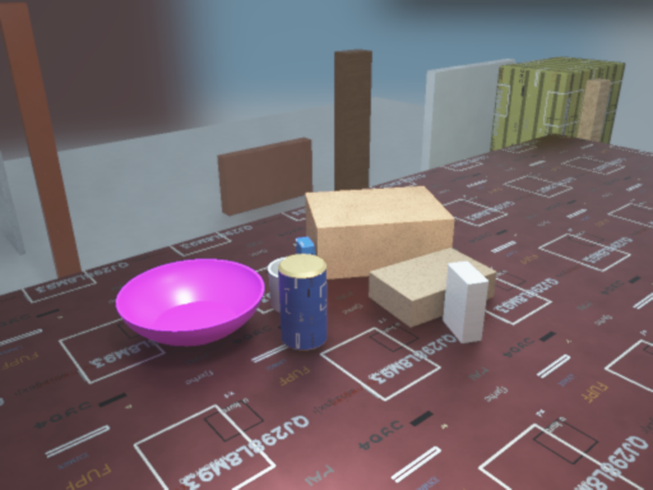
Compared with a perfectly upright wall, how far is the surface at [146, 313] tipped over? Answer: 50°.
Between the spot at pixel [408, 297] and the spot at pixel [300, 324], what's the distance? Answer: 6.7 inches.
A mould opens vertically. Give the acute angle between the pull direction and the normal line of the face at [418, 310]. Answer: 90°.
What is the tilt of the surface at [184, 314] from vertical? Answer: 90°.
